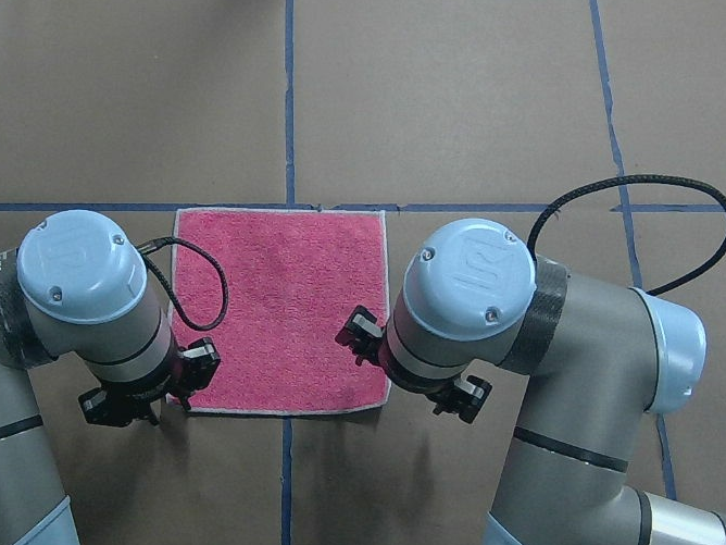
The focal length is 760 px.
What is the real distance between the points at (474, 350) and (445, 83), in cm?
55.3
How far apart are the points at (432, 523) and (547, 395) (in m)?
0.326
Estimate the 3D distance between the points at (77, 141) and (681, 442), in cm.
76.8
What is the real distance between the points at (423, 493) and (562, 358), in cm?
34.0
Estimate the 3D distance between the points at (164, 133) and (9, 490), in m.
0.545
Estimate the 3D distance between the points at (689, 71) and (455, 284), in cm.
70.6
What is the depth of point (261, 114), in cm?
94.0
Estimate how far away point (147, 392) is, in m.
0.649
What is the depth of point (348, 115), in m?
0.944
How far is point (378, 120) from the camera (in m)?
0.940
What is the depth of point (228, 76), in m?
0.963
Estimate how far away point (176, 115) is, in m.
0.940
